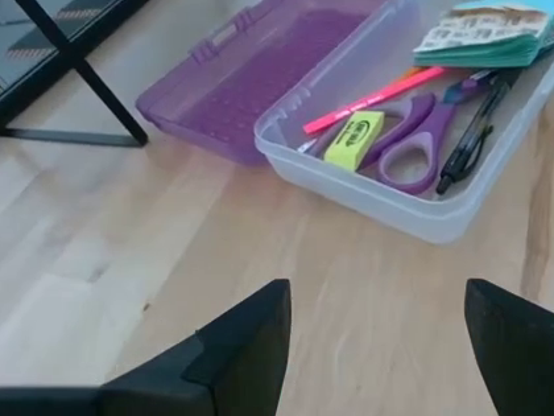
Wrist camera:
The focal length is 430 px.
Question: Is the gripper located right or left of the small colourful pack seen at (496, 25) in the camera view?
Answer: left

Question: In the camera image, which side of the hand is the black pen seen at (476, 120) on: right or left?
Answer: right

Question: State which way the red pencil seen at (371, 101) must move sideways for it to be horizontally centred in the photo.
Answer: left

